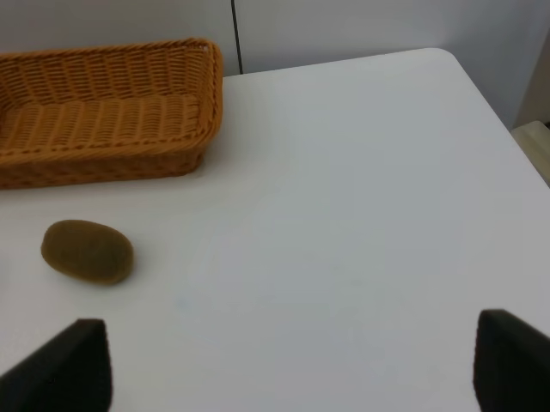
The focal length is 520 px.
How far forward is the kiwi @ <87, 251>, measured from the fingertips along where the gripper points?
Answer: 286 millimeters
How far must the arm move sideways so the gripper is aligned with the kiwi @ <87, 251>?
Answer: Left by 157 millimeters
